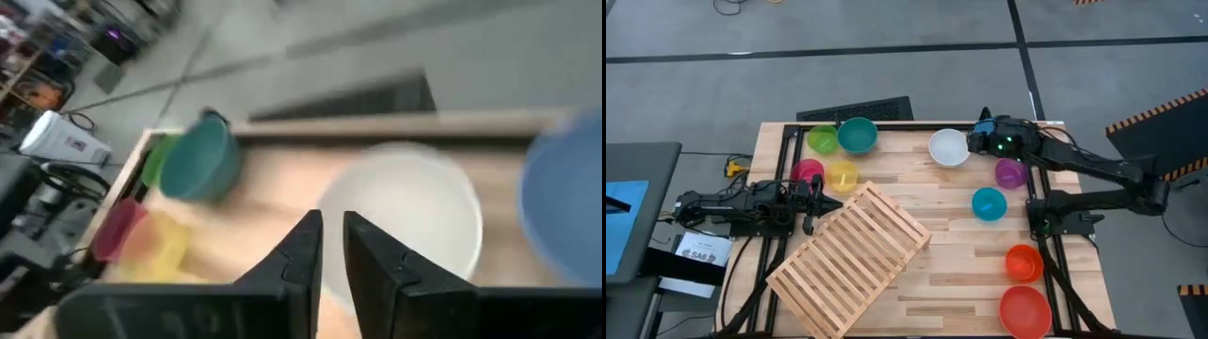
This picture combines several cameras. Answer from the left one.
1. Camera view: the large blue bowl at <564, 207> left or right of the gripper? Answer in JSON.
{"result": "right"}
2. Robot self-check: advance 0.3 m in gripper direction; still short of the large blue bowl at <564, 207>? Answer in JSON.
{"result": false}
